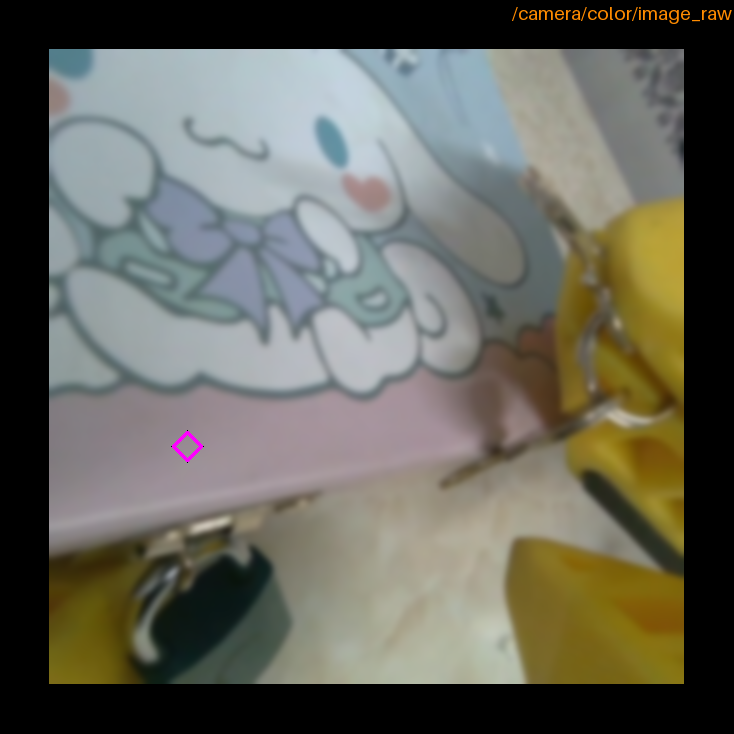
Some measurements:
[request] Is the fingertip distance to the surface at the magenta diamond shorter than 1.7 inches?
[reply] no
